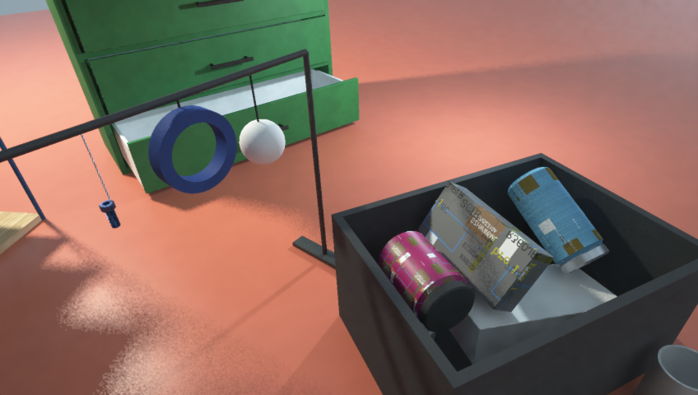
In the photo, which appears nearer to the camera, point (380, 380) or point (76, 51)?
point (380, 380)

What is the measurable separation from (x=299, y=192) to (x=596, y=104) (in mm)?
1105

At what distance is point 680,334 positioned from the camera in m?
0.676

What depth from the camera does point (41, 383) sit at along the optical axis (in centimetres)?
65.0

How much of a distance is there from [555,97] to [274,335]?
4.372ft

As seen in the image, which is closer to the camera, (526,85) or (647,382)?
(647,382)

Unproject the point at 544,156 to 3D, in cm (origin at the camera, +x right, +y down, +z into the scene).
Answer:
(33.9, -7.1, 72.8)

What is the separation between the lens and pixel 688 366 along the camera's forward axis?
0.554 metres

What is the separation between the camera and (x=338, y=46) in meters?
2.219

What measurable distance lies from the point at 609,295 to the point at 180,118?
61.0 centimetres

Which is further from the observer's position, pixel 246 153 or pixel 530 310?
pixel 246 153

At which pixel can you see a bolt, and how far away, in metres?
[110,212], 0.470 metres

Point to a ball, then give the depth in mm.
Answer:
[262,141], 590 mm

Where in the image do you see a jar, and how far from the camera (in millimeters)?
[556,220], 606 millimeters

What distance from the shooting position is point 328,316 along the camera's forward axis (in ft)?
2.412

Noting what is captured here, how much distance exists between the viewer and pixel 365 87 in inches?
66.29

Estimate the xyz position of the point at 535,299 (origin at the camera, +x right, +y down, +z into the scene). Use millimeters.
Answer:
(255, 139, 573)

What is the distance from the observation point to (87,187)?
113.1 centimetres

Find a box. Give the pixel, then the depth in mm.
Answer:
(484, 247), 555 mm

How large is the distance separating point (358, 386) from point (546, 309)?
0.290m

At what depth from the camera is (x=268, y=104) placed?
3.802ft
